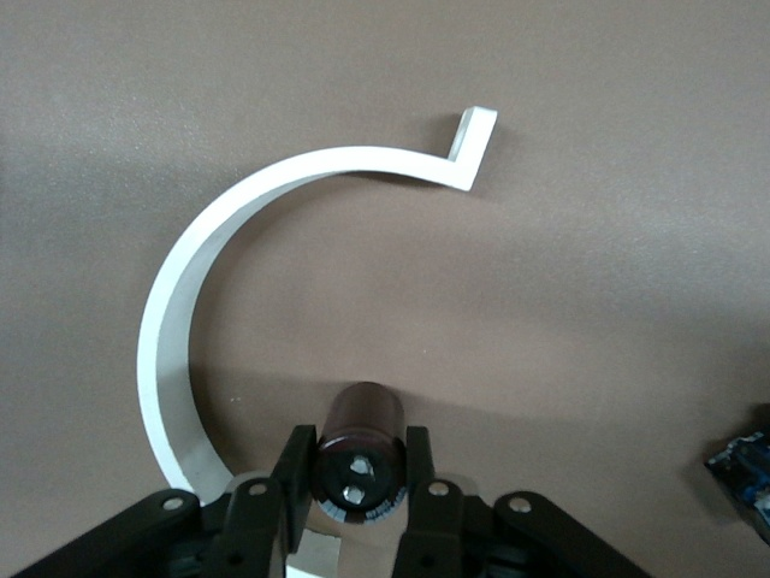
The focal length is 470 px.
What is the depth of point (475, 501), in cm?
12.2
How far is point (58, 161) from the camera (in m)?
0.167
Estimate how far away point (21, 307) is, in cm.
17.7
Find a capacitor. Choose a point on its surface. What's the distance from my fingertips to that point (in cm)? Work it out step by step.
Where the fingertips would meet: pixel (359, 470), depth ≈ 16.4 cm
Capacitor: pixel (359, 472), depth ≈ 13.8 cm
Ahead = object depth − fingertip depth = 13.8 − 16.4 = -2.6 cm
Right of the fingertips ≈ 0.2 cm
Down from the fingertips ≈ -0.9 cm
Distance = √(ahead² + right² + down²) = √((-2.6)² + 0.2² + (-0.9)²) = 2.8 cm
